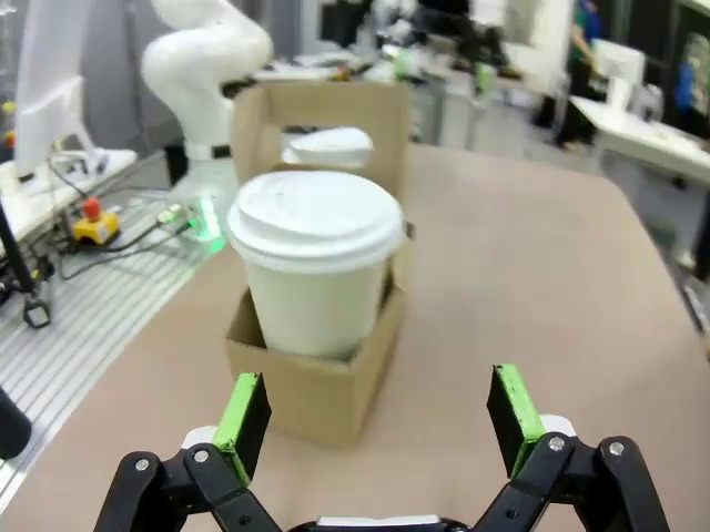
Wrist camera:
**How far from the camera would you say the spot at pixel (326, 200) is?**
About 7.7 in.

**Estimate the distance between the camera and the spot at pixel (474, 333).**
The camera is 14.2 in from the spot at pixel (474, 333).

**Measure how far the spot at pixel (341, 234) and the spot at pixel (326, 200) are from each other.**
The distance is about 1.0 in.

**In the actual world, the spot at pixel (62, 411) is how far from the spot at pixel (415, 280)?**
~19.4 in

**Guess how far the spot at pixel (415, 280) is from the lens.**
Somewhere near 16.8 in.

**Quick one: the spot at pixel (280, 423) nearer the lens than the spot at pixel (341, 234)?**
No

